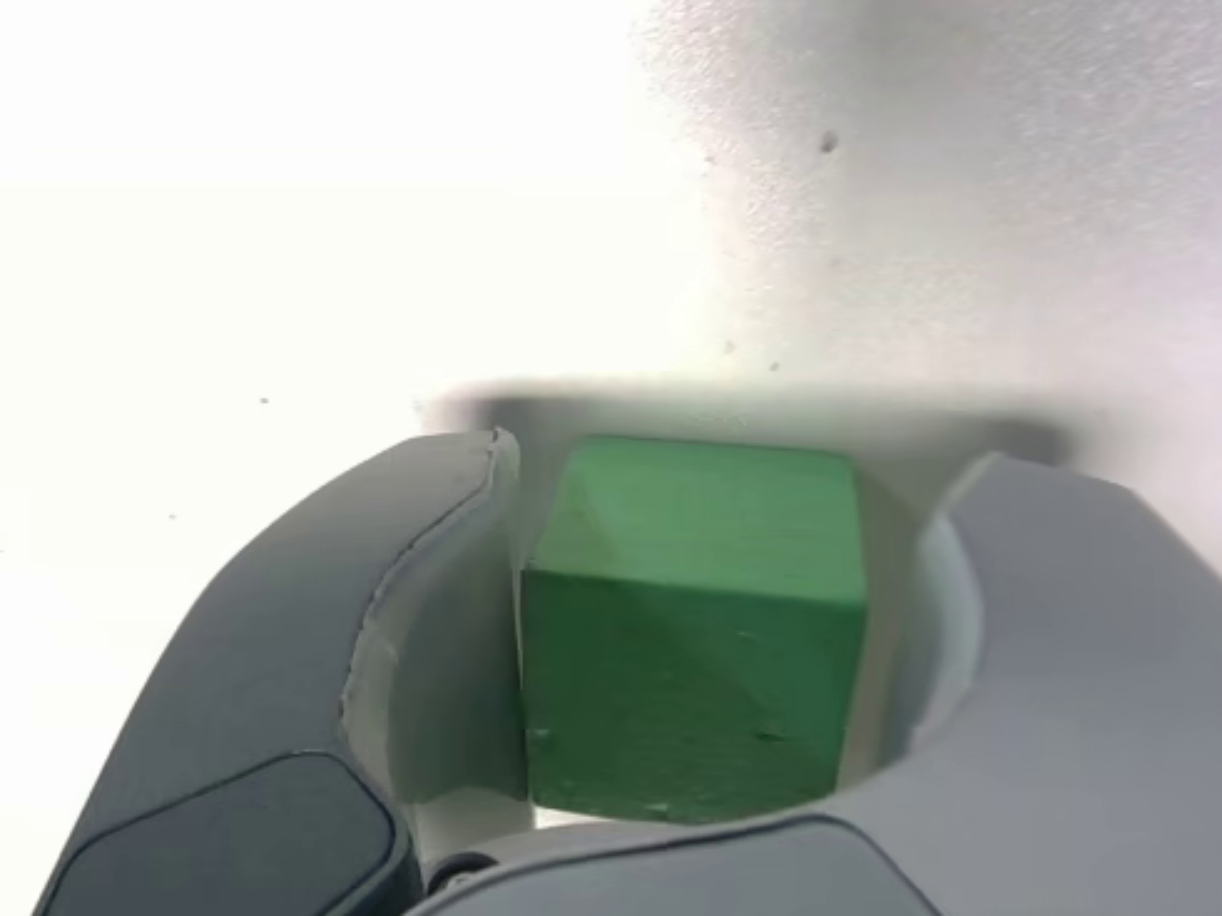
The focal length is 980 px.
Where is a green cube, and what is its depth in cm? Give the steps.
Location: (693, 578)
Edges: (523, 623), (859, 643)
Span in pixels = √((859 - 523)² + (643 - 623)²) = 337 px
Real span ≈ 4.0 cm
Distance from the camera = focal length × real span / span in pixels = 980 × 4.0 / 337 = 11.6 cm
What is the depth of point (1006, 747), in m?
0.064
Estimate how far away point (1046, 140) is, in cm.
11.3
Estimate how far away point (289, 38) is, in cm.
12.8
